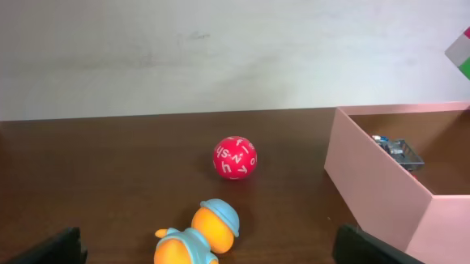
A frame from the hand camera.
Q1. depth check: moving the duck to the red ball, does it go closer to the camera or farther from it?
A1. farther

Q2. The red ball stays where it is. Does the blue hat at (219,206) need to move up or down in the image to get there?
A2. up

Q3. Is the red ball wider than 0.1 m across? Return a boolean.
A3. false

